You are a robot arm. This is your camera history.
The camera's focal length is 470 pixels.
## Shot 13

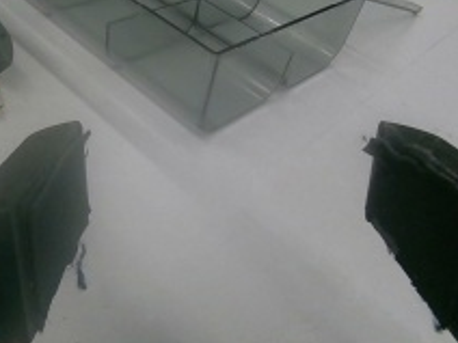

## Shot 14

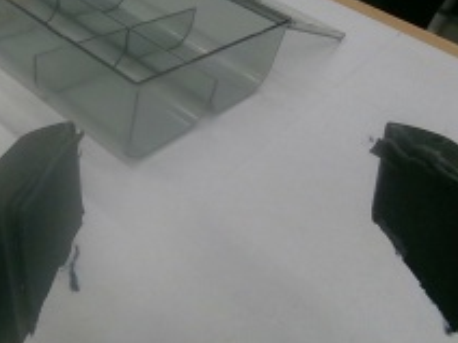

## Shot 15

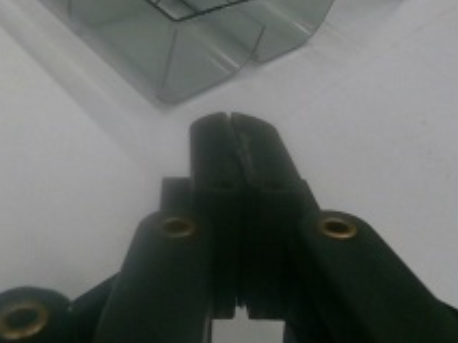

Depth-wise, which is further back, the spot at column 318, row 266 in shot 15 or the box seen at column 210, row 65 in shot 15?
the box seen at column 210, row 65 in shot 15
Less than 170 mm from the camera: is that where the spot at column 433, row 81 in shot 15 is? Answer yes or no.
no
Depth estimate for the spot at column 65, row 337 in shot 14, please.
143 mm
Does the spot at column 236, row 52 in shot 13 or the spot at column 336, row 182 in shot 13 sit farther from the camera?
the spot at column 336, row 182 in shot 13
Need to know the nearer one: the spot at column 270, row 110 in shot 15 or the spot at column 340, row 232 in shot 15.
the spot at column 340, row 232 in shot 15
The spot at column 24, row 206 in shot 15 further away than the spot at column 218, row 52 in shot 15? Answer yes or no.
no
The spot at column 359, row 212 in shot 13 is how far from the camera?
194 mm
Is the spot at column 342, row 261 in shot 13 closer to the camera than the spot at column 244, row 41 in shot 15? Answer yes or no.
yes
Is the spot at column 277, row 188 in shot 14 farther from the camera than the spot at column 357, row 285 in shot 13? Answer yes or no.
yes
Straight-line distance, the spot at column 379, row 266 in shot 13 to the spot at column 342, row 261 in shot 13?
14 mm
